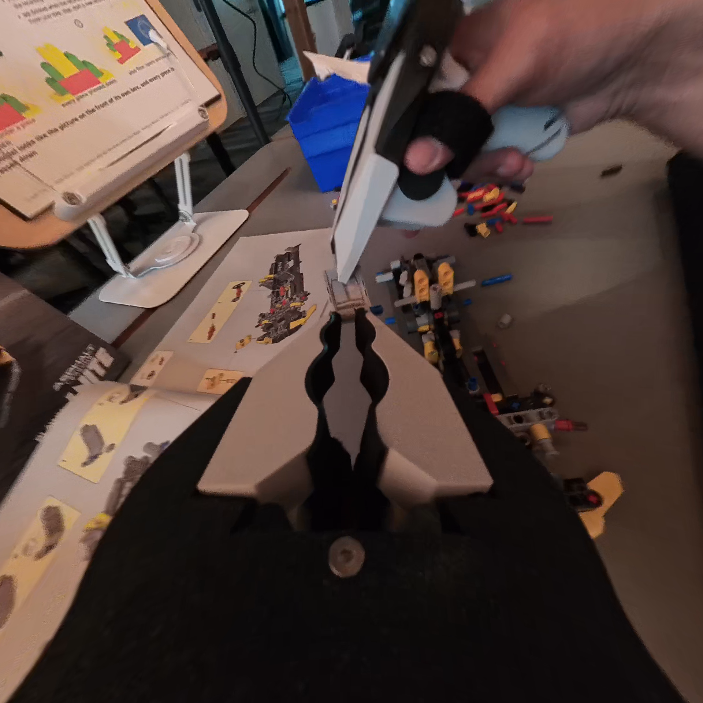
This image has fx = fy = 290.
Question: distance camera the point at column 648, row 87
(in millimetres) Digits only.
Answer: 152

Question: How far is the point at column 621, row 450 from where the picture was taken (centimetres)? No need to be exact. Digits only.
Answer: 16

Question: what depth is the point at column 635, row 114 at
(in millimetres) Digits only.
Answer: 166

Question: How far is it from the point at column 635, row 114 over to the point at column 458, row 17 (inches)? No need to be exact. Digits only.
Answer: 5

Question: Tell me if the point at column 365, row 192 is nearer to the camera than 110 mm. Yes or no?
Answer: No.

